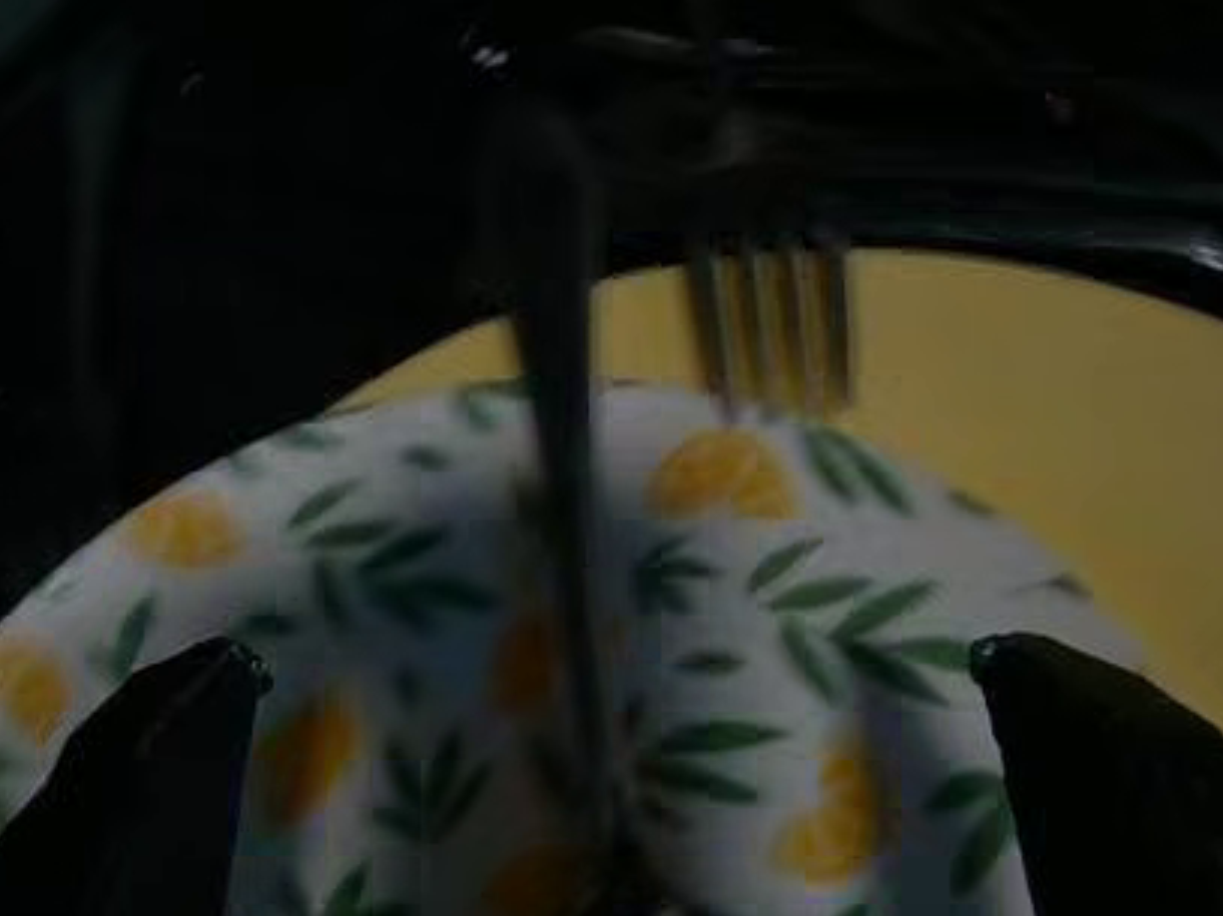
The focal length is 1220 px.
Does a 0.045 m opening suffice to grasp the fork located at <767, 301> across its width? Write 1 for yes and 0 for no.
1
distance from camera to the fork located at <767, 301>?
16.1 cm
